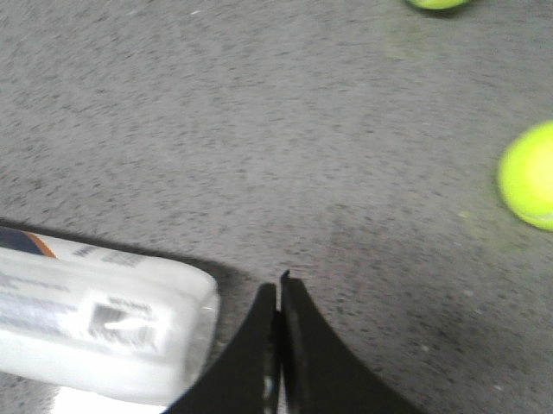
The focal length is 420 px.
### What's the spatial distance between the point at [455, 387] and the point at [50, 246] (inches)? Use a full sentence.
The point at [50, 246] lies at a distance from the point at [455, 387] of about 10 in.

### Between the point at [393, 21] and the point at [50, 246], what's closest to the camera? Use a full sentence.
Between the point at [393, 21] and the point at [50, 246], the lens is nearest to the point at [50, 246].

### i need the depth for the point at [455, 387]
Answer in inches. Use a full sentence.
The distance from the camera to the point at [455, 387] is 10 in.

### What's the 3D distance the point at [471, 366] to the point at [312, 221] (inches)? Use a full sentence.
distance from the point at [471, 366] to the point at [312, 221] is roughly 5 in

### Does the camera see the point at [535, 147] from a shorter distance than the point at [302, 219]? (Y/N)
Y

